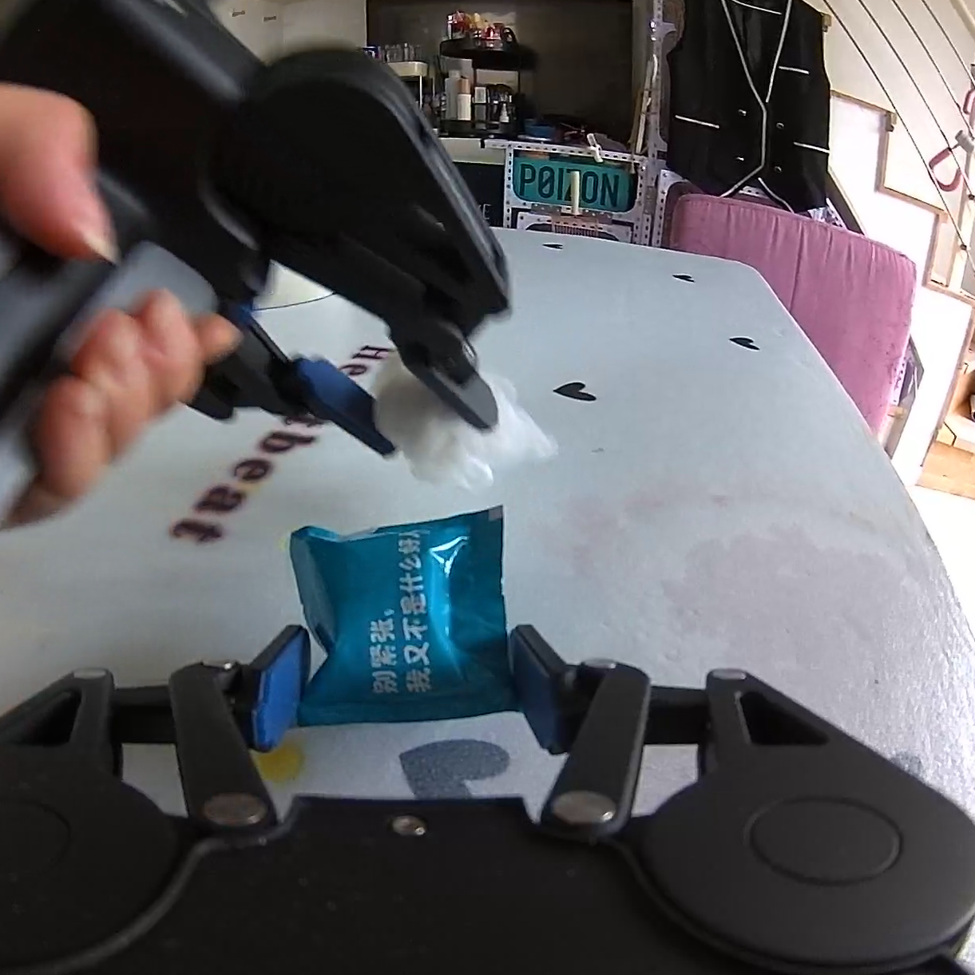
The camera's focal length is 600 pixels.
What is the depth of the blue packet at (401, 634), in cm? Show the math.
True size ≈ 4.8 cm
Endpoints: (393, 526), (408, 720)
Size in the image = √((408 - 393)² + (720 - 526)²) = 195 px
Distance = focal length × true size / size in the image = 600 × 4.8 / 195 = 14.8 cm
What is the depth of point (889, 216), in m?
1.141
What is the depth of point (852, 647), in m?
0.174
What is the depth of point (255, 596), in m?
0.206
